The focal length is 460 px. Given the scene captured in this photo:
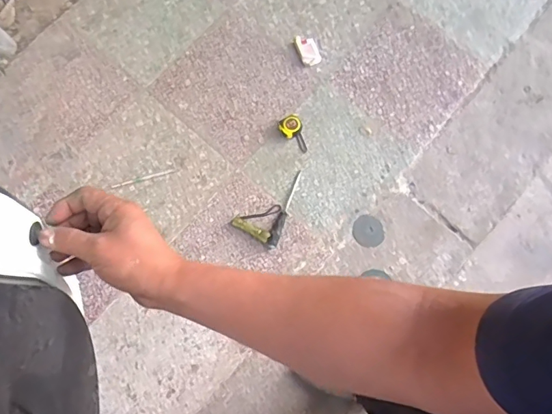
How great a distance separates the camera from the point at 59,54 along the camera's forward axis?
145.6cm

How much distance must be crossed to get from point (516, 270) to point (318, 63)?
2.873 feet

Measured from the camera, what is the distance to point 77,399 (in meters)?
0.475

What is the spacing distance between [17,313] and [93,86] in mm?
1253

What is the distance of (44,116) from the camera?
4.631ft

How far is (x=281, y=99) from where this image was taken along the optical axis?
1484mm

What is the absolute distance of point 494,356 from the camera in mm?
299

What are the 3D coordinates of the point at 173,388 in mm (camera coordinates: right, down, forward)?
(-288, 505, 1261)

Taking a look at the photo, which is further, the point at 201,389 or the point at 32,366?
the point at 201,389

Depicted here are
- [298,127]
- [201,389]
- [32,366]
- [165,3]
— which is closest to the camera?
[32,366]

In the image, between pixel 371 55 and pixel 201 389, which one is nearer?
pixel 201 389

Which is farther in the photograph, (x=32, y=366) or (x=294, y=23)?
(x=294, y=23)

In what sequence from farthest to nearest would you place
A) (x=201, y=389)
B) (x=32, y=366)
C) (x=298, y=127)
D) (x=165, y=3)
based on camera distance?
(x=165, y=3) > (x=298, y=127) > (x=201, y=389) > (x=32, y=366)

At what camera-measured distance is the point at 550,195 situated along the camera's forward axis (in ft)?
4.819

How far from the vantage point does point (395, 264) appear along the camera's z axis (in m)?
1.387

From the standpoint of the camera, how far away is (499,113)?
1.501 metres

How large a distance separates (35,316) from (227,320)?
0.165 metres

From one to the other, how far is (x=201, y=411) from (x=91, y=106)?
98.2 cm

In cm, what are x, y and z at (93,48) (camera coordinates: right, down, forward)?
(-59.0, -51.0, 146.7)

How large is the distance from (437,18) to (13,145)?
4.650ft

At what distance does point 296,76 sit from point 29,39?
0.892 metres

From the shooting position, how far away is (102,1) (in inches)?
59.53

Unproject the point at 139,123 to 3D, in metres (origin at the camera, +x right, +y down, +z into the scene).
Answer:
(-0.432, -0.261, 1.437)
